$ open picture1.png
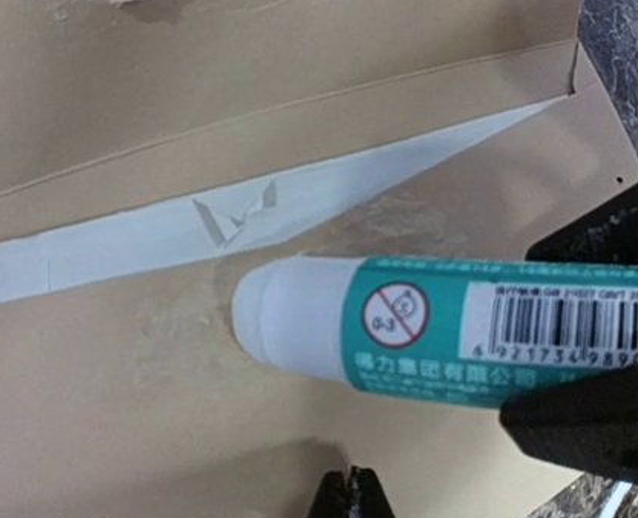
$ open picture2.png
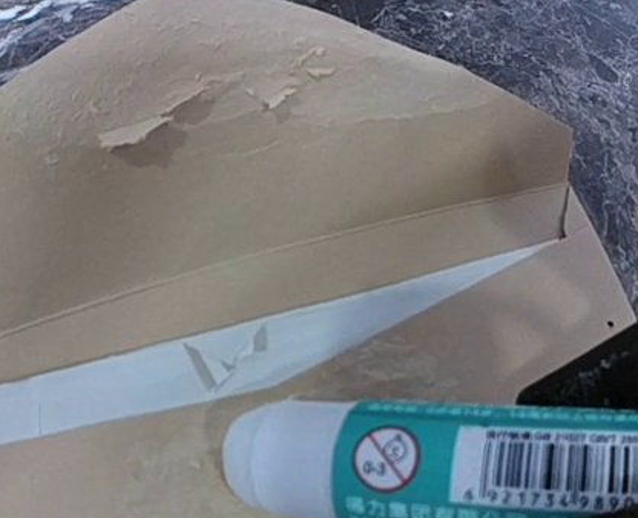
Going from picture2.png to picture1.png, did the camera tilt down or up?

Down

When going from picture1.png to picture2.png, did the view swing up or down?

Up

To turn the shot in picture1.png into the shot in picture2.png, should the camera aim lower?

No

